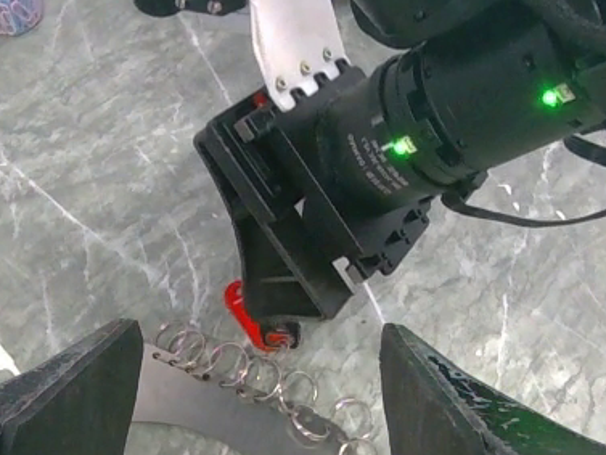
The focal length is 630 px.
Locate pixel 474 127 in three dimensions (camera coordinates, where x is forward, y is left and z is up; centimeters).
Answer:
(22.5, -6.0, 3.5)

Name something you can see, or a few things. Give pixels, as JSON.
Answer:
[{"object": "keyring", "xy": [261, 378]}]

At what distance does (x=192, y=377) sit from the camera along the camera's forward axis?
34.1cm

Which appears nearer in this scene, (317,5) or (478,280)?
(317,5)

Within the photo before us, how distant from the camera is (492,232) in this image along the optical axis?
1.391 feet

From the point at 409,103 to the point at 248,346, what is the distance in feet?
0.587

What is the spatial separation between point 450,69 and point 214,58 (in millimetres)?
286

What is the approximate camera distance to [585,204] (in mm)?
449

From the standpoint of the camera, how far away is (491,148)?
23.0cm

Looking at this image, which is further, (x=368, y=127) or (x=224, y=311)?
(x=224, y=311)

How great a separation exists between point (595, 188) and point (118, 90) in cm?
34.7

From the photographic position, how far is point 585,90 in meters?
0.199

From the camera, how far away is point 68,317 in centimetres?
34.8

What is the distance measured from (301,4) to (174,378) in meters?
0.202

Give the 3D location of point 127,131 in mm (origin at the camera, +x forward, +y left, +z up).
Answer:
(425, 118, 65)

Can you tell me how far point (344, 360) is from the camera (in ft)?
1.177

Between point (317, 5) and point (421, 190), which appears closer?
point (421, 190)

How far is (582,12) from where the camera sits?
18.4 cm
